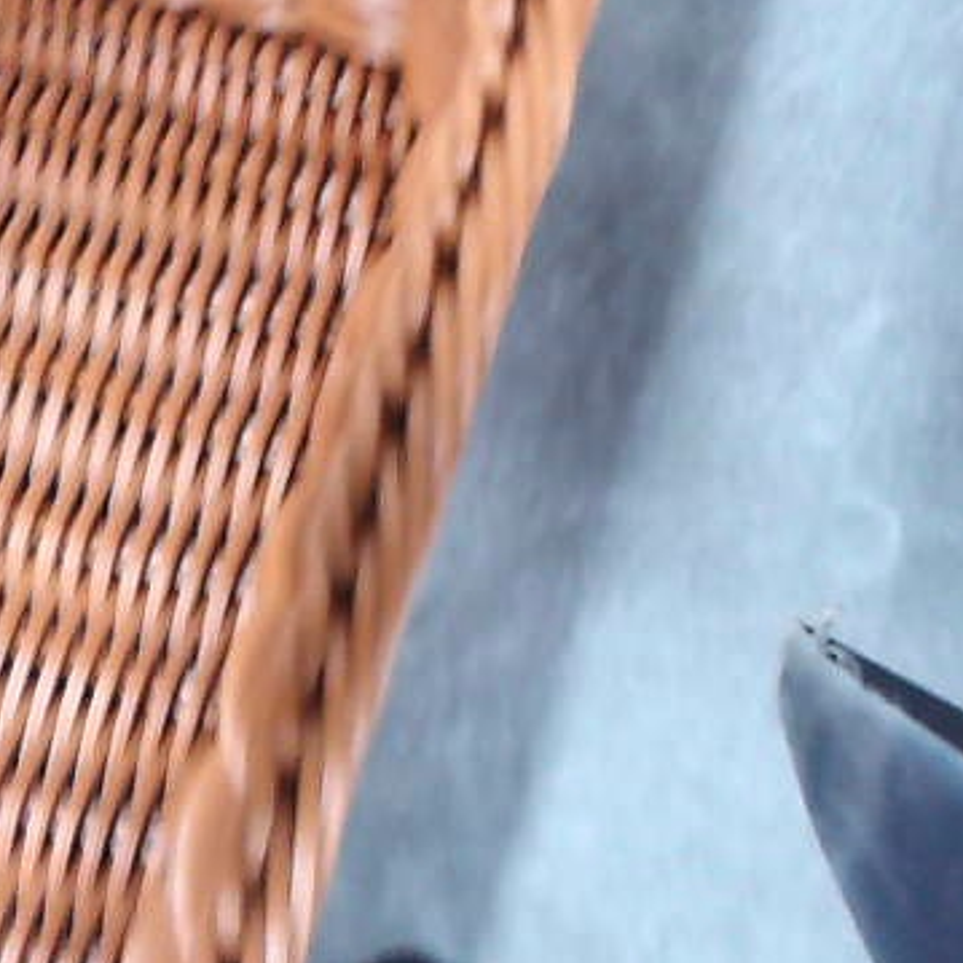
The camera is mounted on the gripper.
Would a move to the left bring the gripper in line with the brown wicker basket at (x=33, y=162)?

Yep.

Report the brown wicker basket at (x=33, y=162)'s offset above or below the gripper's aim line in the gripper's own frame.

Up: 0.036 m.

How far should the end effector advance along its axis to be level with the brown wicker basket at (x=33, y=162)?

0.105 m.

